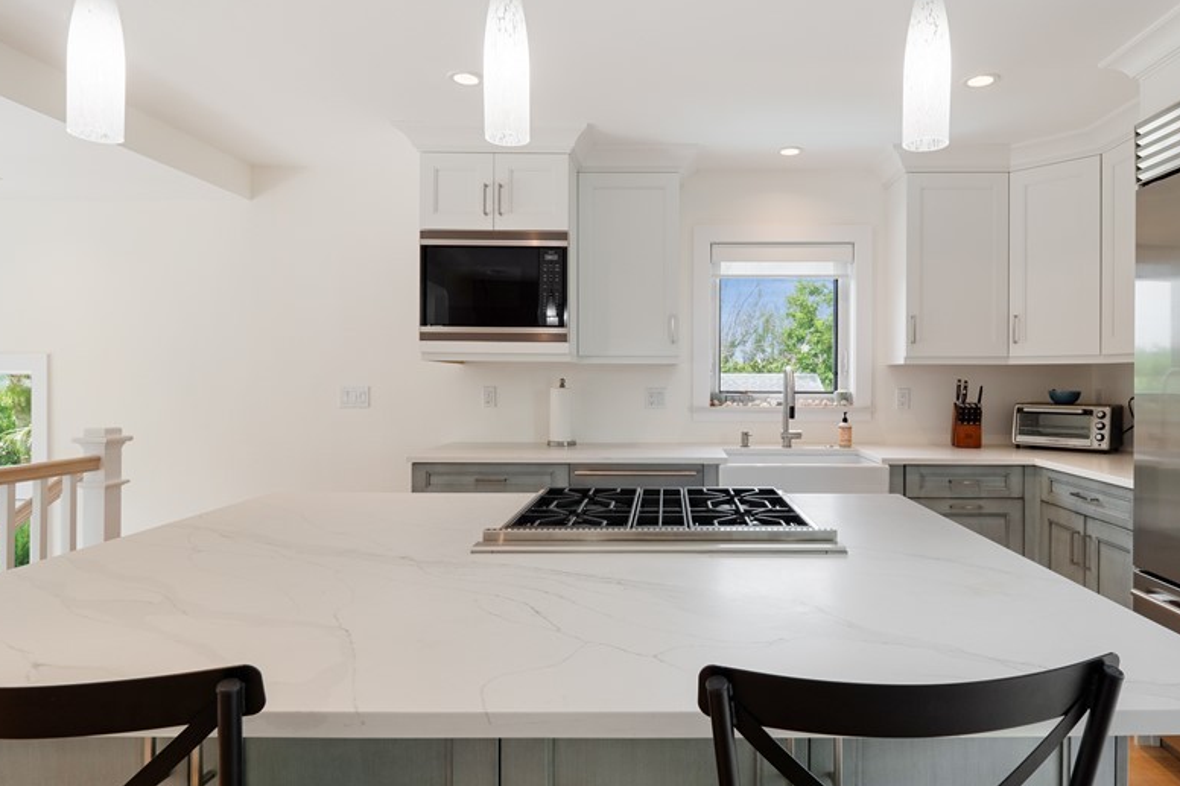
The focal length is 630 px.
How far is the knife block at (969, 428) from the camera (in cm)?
338.0
